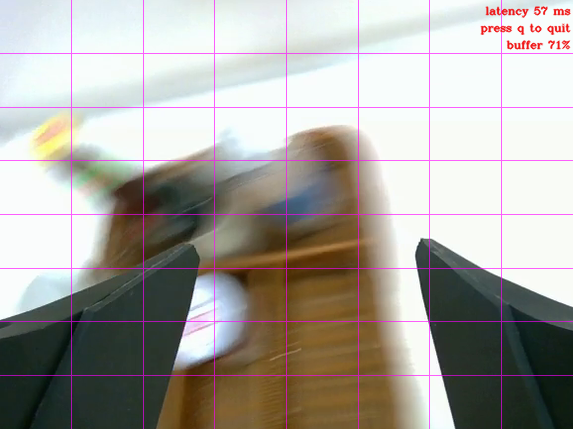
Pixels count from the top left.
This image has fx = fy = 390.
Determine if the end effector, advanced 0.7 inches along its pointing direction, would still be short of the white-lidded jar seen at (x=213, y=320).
Yes.
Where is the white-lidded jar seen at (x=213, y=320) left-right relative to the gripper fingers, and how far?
2.8 inches left.
